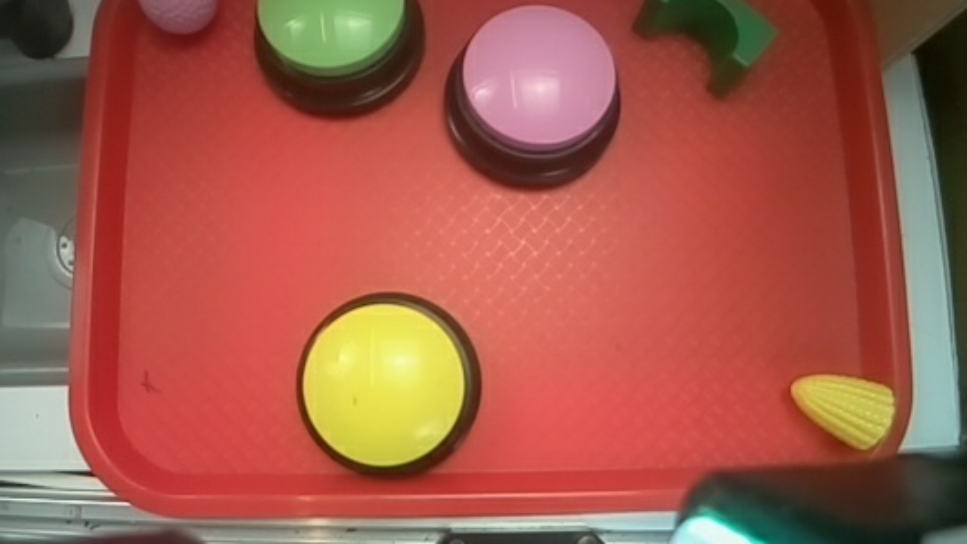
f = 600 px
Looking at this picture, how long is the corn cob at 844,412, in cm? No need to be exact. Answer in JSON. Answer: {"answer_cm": 5}
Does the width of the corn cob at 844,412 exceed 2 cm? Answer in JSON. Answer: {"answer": true}
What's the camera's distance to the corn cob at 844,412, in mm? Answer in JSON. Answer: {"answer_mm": 279}
